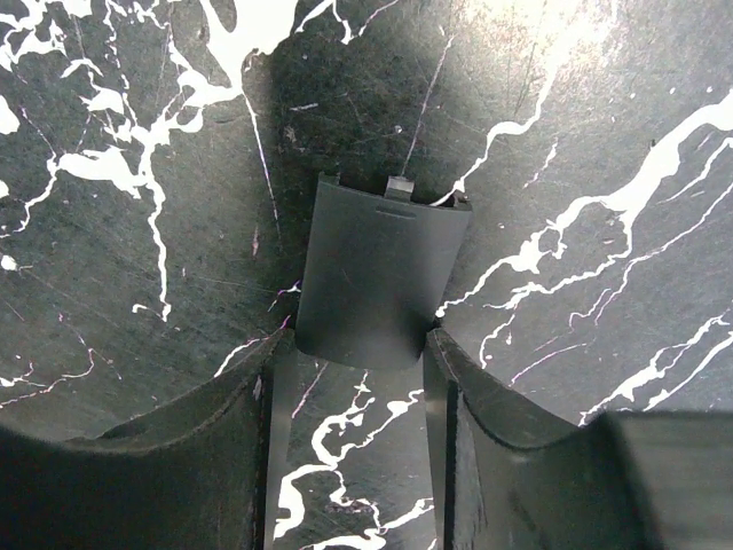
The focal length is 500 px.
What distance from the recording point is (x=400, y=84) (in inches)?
4.30

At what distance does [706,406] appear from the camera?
16.4cm

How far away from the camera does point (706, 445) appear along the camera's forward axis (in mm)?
32

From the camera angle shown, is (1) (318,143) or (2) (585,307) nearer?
(1) (318,143)

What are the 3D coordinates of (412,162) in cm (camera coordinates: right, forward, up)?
(1.1, 11.9, 2.7)

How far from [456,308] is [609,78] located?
0.070 m

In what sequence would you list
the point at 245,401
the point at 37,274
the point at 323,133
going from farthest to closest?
the point at 37,274, the point at 323,133, the point at 245,401

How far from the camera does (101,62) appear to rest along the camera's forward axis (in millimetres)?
109

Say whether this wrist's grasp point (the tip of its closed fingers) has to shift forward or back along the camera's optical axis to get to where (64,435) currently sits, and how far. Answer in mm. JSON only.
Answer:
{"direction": "forward", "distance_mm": 33}

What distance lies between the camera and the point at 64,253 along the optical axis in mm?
137

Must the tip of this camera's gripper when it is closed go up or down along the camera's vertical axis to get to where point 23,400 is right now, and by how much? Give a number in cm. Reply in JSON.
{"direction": "down", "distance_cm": 2.4}

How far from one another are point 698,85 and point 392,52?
0.223 feet

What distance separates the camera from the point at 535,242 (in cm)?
13.0

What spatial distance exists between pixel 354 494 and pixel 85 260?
0.432ft

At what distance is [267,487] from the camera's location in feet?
0.325

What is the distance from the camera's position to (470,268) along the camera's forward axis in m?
0.136

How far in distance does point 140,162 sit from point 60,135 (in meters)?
0.018

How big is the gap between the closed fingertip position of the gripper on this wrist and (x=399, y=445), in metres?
0.055

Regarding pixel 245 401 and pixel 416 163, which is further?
pixel 416 163

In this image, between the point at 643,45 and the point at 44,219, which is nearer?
the point at 643,45

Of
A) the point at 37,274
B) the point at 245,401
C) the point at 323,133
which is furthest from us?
the point at 37,274

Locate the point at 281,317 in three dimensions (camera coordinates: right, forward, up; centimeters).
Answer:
(-2.5, 14.8, -1.3)

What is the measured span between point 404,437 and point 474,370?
0.082 m

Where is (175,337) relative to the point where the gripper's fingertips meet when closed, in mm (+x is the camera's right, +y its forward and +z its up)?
(-56, 4, 0)

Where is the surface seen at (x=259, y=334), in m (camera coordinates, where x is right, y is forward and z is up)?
(-0.032, 0.152, -0.018)

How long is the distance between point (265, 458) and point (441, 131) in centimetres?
8.0

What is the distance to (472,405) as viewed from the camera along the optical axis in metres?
0.084
